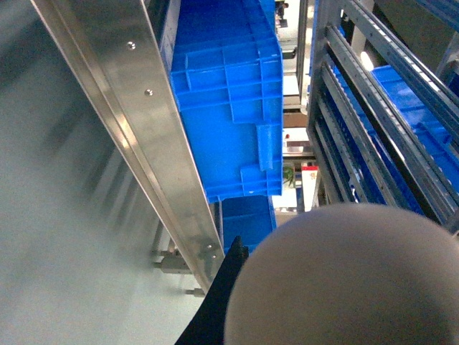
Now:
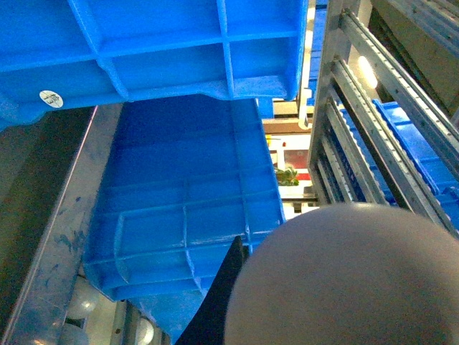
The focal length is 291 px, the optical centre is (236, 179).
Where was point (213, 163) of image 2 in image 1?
[238, 34]
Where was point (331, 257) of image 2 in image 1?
on the gripper
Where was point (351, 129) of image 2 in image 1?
[344, 89]
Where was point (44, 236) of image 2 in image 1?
[162, 32]
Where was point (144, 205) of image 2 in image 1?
[200, 50]
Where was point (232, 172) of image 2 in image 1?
[250, 36]
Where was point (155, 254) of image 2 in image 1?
[207, 73]
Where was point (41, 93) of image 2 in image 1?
out of view
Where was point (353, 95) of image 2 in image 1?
[342, 52]
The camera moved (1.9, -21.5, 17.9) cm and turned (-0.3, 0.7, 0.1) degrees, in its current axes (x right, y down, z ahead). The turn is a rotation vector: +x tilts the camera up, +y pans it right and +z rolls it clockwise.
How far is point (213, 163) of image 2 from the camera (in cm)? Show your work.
Match in image 1: (238, 34)
Lens distortion: small
Without the rotation = (238, 34) rotated by (0.3, -0.7, -0.1) degrees = (234, 32)
Parallax in y = 32 - 163 = -131 px
Pixels from centre = 32 - 179 = -147 px
Depth = (focal length * move down - pixels from centre * move ahead) / parallax = (291 * (-21.5) - (-147) * 17.9) / (-131) = (-6256.5 - (-2631.3)) / (-131) = -3625.2 / (-131) = 27.7 cm
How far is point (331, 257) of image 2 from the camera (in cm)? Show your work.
Match in image 1: it moves with the camera, so can't triangulate
Depth by eye: about 6.8 cm
